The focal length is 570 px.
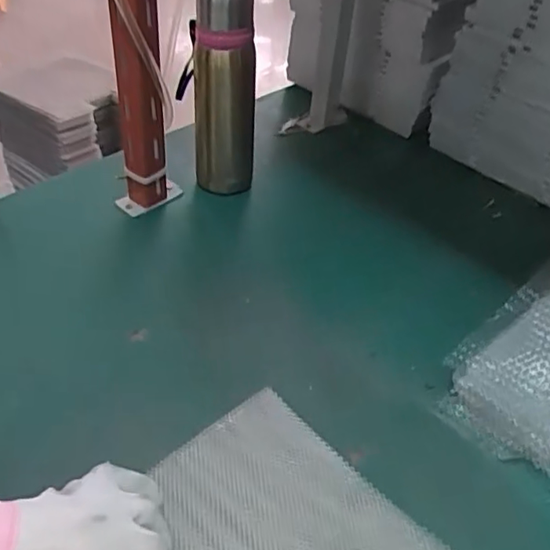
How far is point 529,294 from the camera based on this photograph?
55.3cm

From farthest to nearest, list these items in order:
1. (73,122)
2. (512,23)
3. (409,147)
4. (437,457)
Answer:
1. (73,122)
2. (409,147)
3. (512,23)
4. (437,457)

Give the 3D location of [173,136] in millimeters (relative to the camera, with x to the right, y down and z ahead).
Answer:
(-148, -203, 826)

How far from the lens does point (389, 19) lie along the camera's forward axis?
2.362 feet

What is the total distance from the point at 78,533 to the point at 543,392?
0.374 m

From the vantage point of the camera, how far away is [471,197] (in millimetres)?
734

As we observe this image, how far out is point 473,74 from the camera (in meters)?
0.744

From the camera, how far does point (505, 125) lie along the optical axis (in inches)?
28.59

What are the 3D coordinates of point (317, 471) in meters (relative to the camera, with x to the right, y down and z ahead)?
(0.032, 0.152, 0.448)

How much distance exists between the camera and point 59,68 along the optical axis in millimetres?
1187

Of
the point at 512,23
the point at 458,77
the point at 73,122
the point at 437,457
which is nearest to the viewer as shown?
the point at 437,457

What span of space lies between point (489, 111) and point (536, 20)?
122 millimetres

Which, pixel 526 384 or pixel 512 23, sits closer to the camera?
pixel 526 384

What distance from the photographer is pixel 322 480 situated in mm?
442

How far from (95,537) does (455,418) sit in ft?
1.008

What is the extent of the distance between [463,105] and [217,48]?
363 millimetres

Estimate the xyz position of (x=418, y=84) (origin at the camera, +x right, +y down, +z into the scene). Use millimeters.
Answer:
(196, -262, 788)

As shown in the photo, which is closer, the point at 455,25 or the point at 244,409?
the point at 244,409

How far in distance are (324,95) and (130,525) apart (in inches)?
28.90

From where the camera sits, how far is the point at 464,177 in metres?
0.761

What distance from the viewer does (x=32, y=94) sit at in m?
1.241

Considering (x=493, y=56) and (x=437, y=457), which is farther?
(x=493, y=56)

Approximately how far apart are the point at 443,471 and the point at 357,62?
0.578 meters
